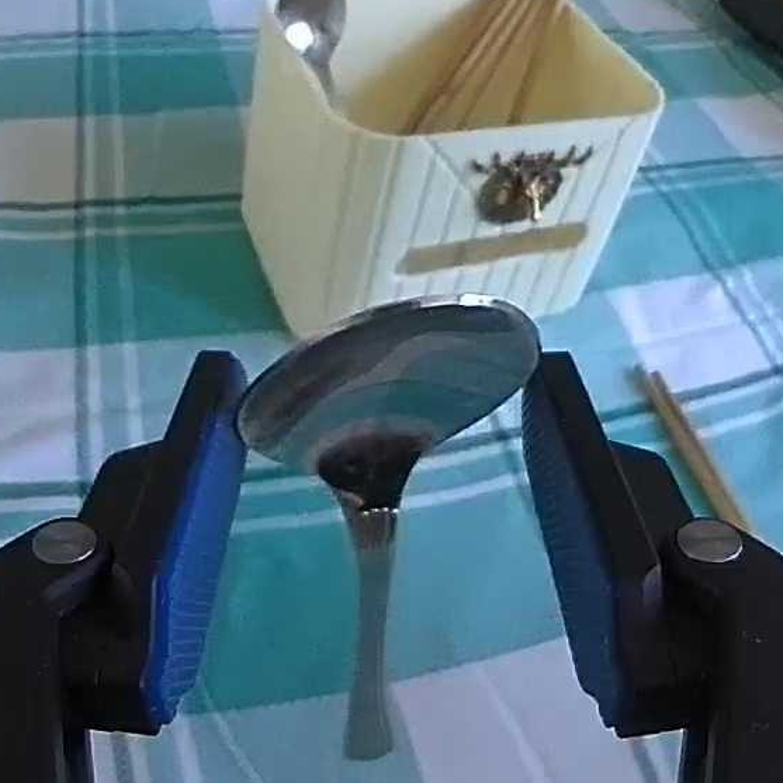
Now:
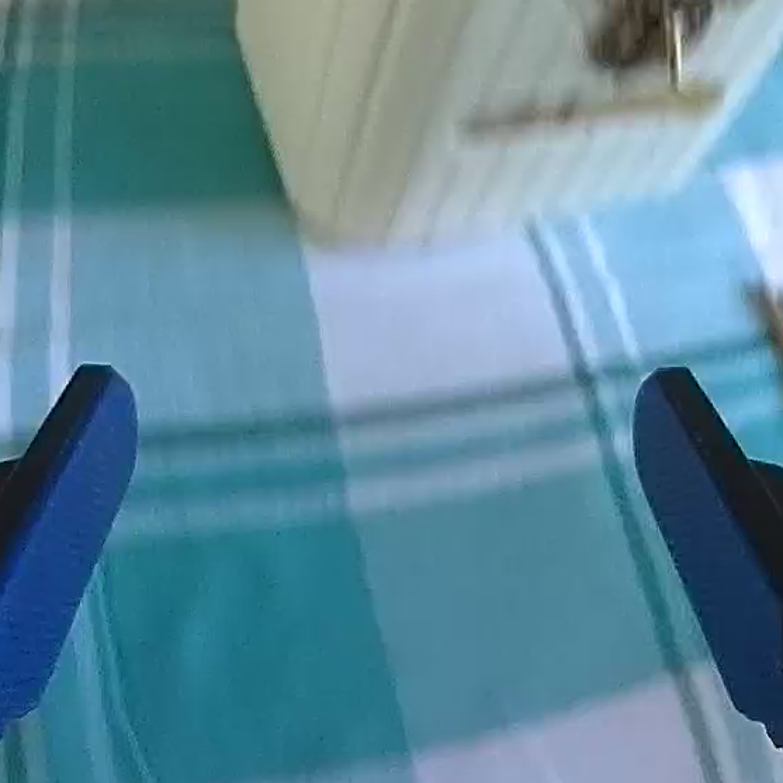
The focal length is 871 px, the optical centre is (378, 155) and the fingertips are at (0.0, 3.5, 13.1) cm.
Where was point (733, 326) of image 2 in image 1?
[616, 400]
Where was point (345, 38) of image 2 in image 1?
[316, 215]
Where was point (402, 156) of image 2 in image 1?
[361, 291]
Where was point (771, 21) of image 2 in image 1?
[611, 179]
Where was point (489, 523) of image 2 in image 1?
[438, 526]
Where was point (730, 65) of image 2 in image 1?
[587, 211]
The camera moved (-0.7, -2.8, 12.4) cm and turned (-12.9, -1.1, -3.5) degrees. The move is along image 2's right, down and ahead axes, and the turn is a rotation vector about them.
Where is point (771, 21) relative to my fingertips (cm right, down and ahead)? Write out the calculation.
In image 1: (611, 179)
Lens distortion: too large to triangulate
Depth: about 24.1 cm
Right of the camera: about 11.8 cm
Down from the camera: about -4.0 cm
Offset = (right, down, depth) - fingertips = (11.8, -4.0, 24.1) - (0.0, 3.5, 13.1) = (11.8, -7.5, 11.0) cm
Between the fingers? no
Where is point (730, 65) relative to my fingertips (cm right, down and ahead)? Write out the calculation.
In image 1: (587, 211)
Lens distortion: too large to triangulate
Depth: about 25.3 cm
Right of the camera: about 10.9 cm
Down from the camera: about -2.8 cm
Offset = (right, down, depth) - fingertips = (10.9, -2.8, 25.3) - (0.0, 3.5, 13.1) = (10.9, -6.3, 12.2) cm
Between the fingers? no
